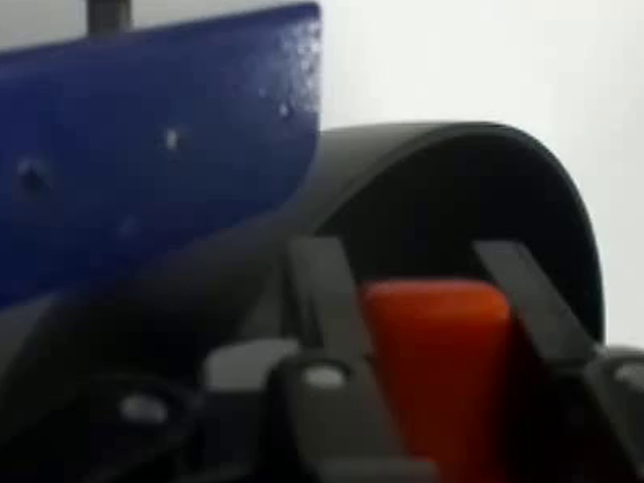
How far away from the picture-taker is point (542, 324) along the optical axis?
144 mm

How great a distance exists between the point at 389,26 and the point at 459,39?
3.8 cm

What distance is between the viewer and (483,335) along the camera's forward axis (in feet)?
0.478

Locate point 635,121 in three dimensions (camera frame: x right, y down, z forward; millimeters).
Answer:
(120, -46, 481)

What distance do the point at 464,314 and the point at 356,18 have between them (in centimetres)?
17.8

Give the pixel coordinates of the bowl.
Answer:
[487, 178]

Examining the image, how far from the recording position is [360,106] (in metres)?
0.319

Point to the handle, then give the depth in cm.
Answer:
(439, 358), 14.5 cm

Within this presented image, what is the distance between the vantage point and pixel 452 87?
0.356 m

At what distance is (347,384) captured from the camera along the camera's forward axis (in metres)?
0.122

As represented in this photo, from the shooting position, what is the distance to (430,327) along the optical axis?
0.145m

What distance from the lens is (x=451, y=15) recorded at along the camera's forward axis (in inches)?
13.73

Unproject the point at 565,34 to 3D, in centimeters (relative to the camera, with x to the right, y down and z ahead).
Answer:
(8.0, -6.8, 41.2)

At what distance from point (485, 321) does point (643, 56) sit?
35.4 centimetres

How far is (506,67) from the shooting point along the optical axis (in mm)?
383
